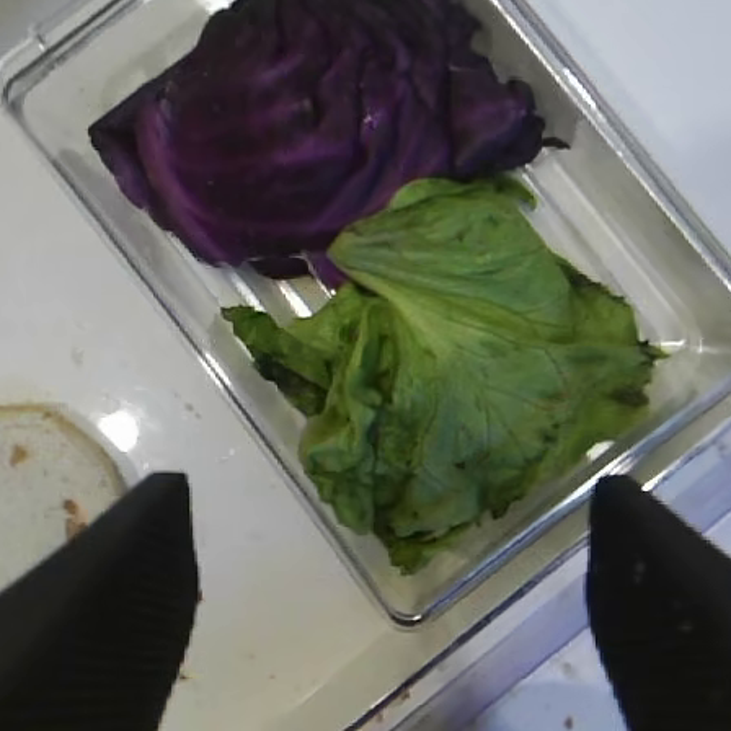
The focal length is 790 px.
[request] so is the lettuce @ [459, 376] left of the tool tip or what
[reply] no
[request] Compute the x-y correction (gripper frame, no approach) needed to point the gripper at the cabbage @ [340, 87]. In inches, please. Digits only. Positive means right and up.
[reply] (-0.6, 2.0)
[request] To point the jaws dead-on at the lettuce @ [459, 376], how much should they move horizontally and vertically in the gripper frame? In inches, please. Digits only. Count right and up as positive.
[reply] (0.8, -1.1)
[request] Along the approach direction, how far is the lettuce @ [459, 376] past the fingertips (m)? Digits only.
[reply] 0.112
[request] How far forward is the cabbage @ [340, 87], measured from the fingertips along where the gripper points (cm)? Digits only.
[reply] 13.9
